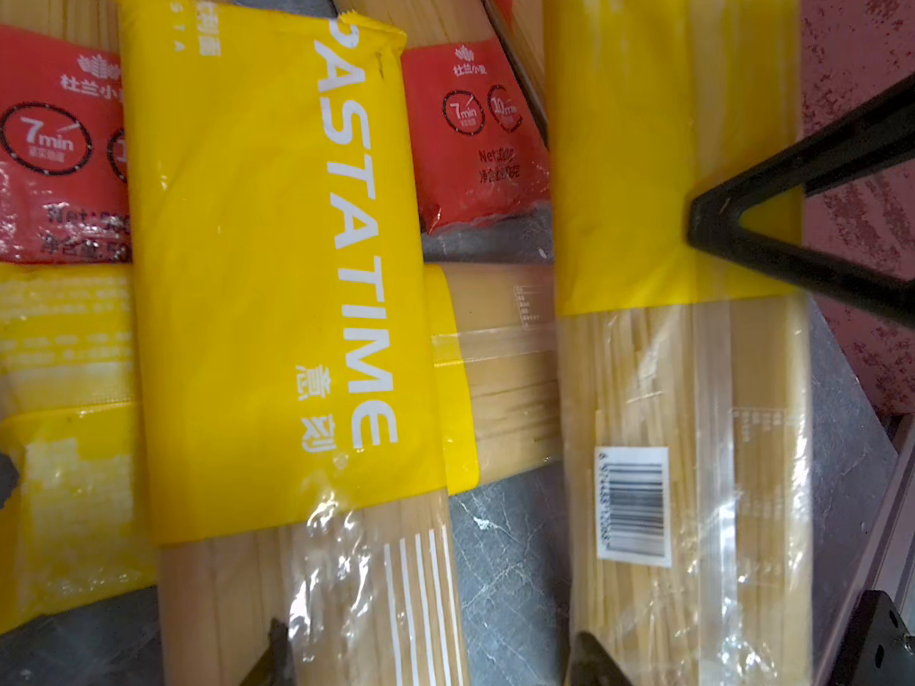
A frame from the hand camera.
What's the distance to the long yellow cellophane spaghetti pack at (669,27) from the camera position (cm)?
16.1
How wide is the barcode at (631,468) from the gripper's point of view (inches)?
1.0
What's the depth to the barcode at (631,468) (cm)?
17.6
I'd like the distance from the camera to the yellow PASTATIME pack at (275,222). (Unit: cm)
13.5
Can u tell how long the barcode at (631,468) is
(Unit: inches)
1.5
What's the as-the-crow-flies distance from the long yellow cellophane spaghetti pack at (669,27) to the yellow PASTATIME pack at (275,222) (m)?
0.141
